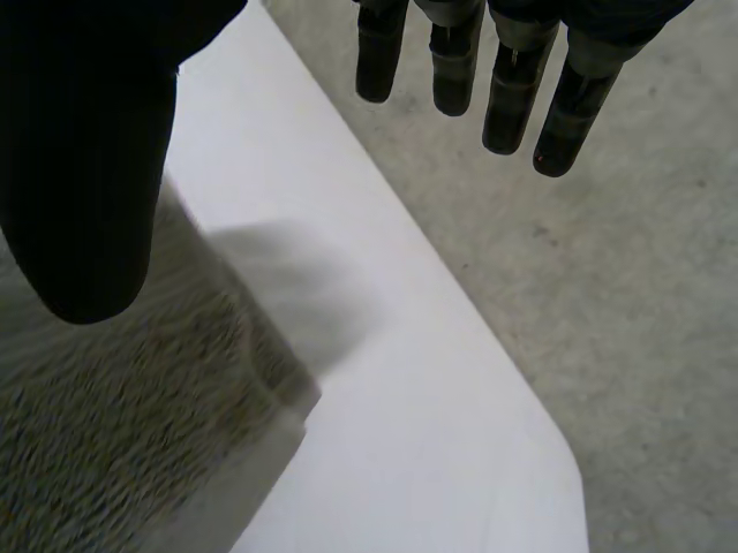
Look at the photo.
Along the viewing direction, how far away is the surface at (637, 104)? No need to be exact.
46 cm

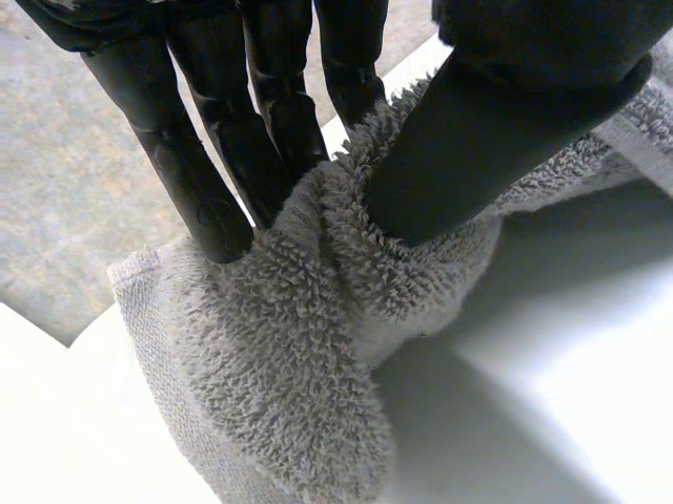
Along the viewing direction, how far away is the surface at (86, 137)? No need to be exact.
65 cm

